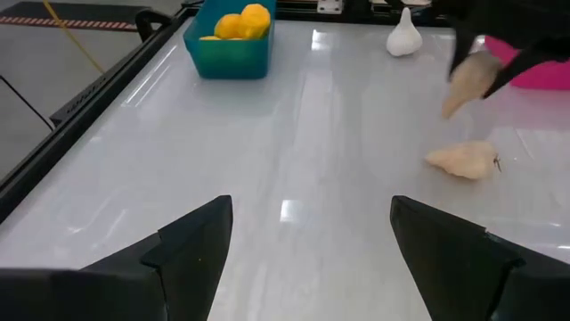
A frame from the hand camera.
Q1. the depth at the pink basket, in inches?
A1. Roughly 16.1 inches.

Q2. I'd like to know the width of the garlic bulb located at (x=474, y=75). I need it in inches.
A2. The garlic bulb located at (x=474, y=75): about 1.4 inches.

